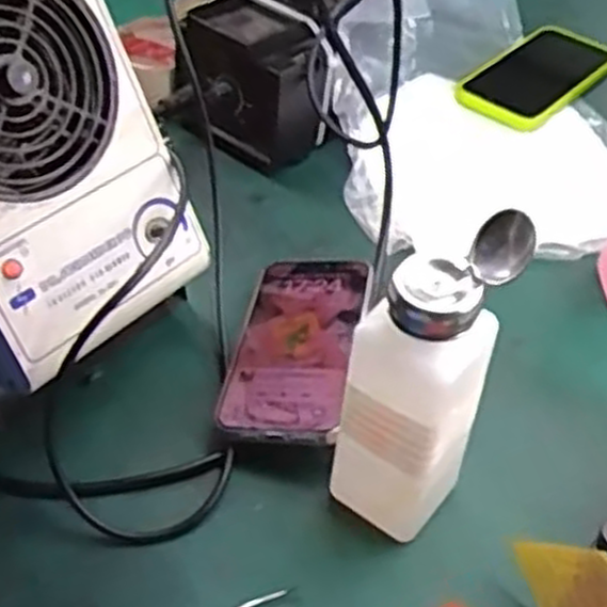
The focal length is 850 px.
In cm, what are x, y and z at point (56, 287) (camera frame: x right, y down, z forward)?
(-13.3, -0.9, 45.6)

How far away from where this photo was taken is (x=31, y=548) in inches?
17.92

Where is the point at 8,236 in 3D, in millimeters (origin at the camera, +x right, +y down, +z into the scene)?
(-152, -35, 435)

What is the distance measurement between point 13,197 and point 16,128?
0.036 metres

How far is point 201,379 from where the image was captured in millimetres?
539

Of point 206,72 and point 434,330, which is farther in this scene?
point 206,72

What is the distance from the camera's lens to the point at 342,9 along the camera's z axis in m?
0.657

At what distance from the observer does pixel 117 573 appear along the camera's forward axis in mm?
446

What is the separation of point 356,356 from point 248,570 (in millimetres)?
137

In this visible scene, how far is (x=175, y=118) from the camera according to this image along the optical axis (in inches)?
28.44

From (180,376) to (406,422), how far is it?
19.0 cm

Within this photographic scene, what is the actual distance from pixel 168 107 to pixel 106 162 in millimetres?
227

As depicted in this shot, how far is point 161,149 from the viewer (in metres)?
0.498

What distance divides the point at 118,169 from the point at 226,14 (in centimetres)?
25.7

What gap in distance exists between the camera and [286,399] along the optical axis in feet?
1.638

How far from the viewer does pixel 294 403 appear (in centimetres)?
49.6

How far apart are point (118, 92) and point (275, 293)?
172 millimetres

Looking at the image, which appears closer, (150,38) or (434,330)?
(434,330)

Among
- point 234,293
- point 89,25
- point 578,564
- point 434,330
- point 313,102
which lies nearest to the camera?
point 434,330

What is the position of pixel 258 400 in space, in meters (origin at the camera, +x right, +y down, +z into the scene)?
(-0.026, 0.057, 0.503)

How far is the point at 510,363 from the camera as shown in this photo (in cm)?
56.4

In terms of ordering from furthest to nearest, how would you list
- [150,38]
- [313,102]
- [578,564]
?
[150,38]
[313,102]
[578,564]

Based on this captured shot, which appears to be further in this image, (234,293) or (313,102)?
(313,102)
